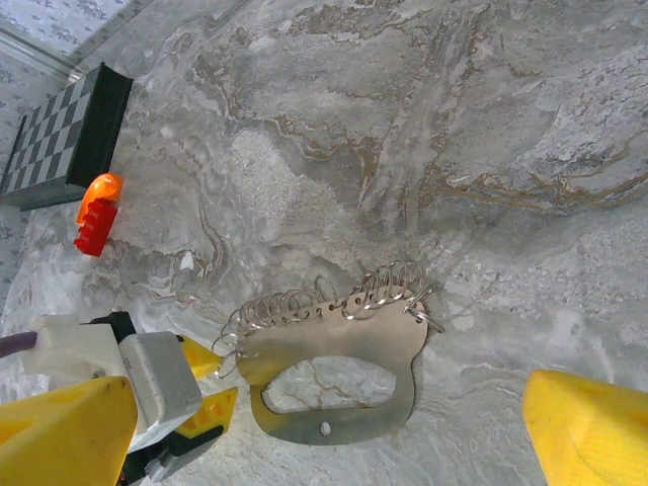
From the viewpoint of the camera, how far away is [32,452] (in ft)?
0.210

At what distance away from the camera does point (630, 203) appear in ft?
0.556

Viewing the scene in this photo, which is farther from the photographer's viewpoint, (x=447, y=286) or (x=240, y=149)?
(x=240, y=149)

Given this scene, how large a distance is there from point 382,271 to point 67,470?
0.185 metres

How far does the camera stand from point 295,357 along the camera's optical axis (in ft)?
0.854

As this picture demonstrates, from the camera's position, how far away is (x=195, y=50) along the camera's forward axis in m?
0.461

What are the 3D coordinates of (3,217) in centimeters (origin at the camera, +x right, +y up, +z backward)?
(-59.3, 4.8, -72.1)

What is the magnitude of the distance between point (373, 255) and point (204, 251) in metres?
0.175

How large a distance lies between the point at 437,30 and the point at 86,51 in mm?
775

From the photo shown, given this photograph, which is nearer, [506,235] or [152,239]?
[506,235]

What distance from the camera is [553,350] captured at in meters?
0.173

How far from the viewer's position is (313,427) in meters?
0.239

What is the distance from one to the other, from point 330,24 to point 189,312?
269 mm

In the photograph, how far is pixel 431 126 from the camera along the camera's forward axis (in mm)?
240

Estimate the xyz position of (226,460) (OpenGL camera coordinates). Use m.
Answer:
(-0.070, -0.153, -0.276)

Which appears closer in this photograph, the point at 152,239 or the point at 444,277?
the point at 444,277

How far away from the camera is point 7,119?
0.740 metres

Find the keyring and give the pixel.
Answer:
[335, 380]
